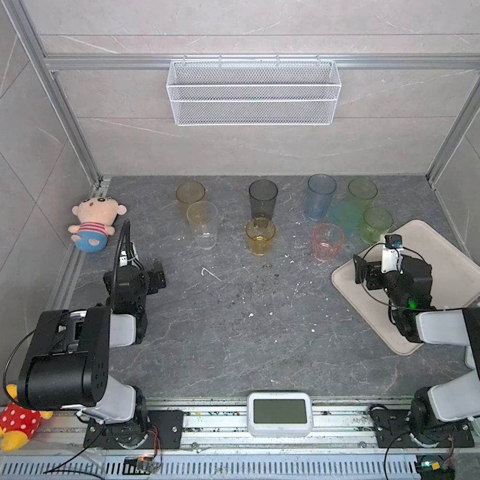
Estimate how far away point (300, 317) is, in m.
0.91
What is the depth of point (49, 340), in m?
0.48
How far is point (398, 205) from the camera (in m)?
1.17
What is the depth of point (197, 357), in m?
0.85
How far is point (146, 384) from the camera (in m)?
0.81
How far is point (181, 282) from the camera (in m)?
0.98
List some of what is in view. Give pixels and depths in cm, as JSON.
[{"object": "blue glass", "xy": [321, 187], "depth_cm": 102.3}, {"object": "clear transparent glass", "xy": [201, 215], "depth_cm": 102.8}, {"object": "dark grey smoked glass", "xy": [262, 193], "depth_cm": 100.2}, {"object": "pink glass", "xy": [326, 240], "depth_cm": 106.1}, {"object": "tall green glass", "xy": [364, 194], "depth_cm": 100.3}, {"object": "teal glass", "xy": [346, 213], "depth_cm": 104.8}]
